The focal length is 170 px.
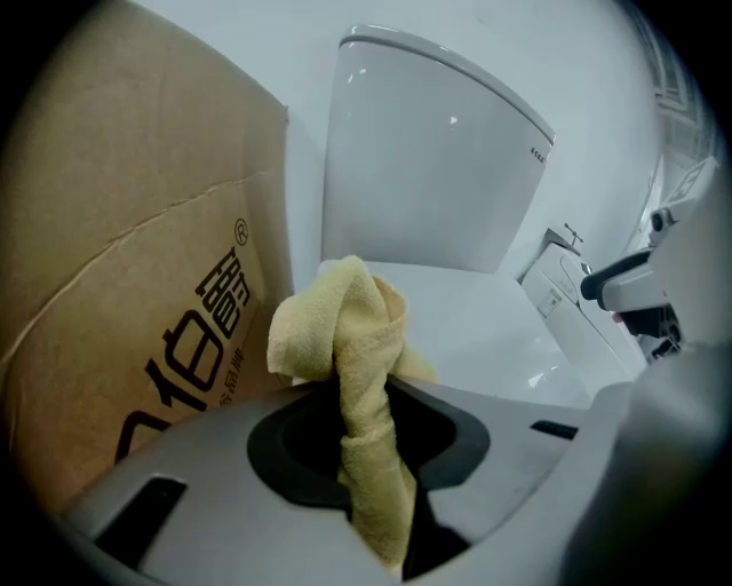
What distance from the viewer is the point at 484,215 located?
231mm

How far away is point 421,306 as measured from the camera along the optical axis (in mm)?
186

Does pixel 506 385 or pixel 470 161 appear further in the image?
pixel 470 161

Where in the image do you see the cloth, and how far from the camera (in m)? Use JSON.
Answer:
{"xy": [350, 342], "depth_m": 0.086}

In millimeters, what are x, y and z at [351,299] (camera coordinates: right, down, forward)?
(-7, 3, 88)

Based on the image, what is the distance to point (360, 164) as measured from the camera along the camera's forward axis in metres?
0.18

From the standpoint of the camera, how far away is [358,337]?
0.289 feet

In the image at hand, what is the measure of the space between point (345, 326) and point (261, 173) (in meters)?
0.26

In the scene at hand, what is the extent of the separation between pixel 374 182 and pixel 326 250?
0.374ft

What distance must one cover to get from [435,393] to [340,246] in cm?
21.8

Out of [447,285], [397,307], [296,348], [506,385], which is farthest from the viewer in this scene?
[447,285]

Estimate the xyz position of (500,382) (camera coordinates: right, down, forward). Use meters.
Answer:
(0.136, 0.091, 0.137)

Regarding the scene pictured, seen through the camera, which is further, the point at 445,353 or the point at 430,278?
the point at 430,278

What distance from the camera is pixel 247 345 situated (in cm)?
20.3

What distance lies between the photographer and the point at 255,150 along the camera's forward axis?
166mm

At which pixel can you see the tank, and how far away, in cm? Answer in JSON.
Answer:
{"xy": [430, 159], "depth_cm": 17.7}

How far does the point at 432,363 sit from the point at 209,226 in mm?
247

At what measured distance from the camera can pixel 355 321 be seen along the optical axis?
9.2cm

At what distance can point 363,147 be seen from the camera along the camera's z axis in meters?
0.16
